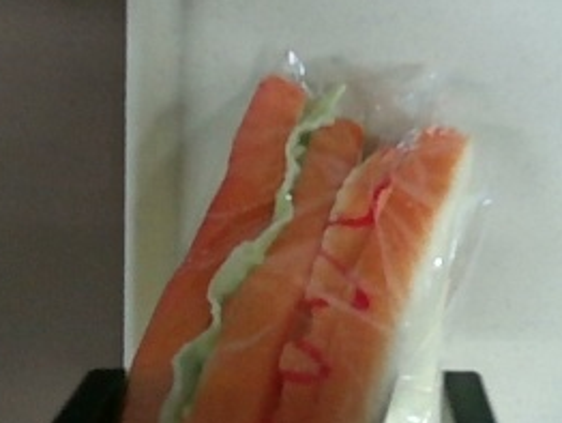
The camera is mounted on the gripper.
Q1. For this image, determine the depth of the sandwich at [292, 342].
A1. 14.5cm.

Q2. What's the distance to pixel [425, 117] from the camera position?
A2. 20.0cm.

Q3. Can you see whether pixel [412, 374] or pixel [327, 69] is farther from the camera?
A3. Pixel [327, 69].

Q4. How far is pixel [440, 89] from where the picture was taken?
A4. 19.8cm.

